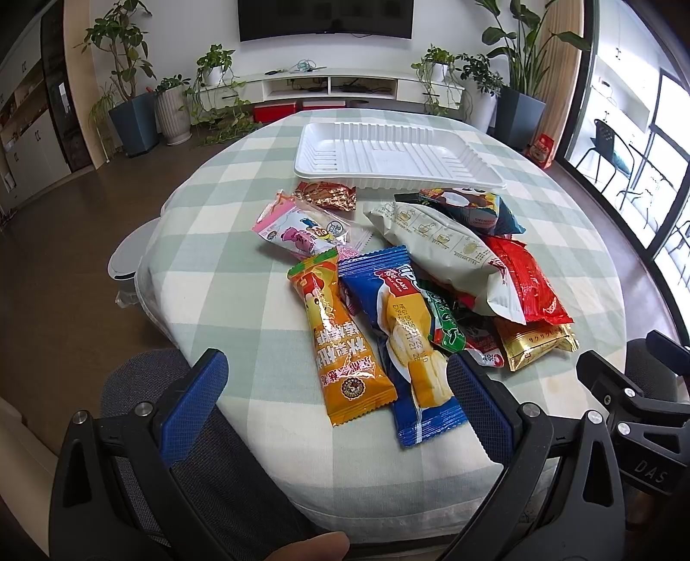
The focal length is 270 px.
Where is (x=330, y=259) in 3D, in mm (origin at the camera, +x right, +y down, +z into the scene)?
(-6, -13, 198)

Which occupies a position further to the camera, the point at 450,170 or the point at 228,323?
the point at 450,170

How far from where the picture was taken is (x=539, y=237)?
0.28 meters

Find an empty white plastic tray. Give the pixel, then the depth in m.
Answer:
[388,151], 0.399 m

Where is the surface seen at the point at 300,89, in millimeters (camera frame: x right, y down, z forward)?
(-314, -1568, 1825)

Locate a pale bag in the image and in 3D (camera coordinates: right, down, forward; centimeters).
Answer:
[449, 255], at (8.2, -1.6, 18.5)

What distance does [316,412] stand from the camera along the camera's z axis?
0.15 m

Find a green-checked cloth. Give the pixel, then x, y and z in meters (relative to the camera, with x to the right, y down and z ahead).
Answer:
(216, 268), at (-0.114, -0.008, 0.232)

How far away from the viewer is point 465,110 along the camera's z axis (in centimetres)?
169.9

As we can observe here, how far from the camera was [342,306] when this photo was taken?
181mm

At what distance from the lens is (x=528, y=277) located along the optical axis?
0.17 m

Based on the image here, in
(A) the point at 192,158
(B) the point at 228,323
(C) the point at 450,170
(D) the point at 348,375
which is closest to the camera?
(D) the point at 348,375

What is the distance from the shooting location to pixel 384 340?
0.17 metres

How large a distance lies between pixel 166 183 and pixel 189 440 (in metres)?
1.73

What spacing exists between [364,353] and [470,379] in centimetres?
8.4

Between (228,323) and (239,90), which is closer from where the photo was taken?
(228,323)

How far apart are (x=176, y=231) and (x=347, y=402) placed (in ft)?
0.86

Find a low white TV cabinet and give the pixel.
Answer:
(328, 86)

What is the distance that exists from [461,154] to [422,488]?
0.47 m

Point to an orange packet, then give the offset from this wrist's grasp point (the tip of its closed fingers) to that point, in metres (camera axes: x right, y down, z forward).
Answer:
(341, 345), offset (0.002, 0.008, 0.032)

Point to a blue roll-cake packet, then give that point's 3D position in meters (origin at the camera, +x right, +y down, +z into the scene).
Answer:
(410, 345), at (0.044, 0.042, 0.155)

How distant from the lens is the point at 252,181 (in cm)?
33.1

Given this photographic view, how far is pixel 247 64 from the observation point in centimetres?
156.3
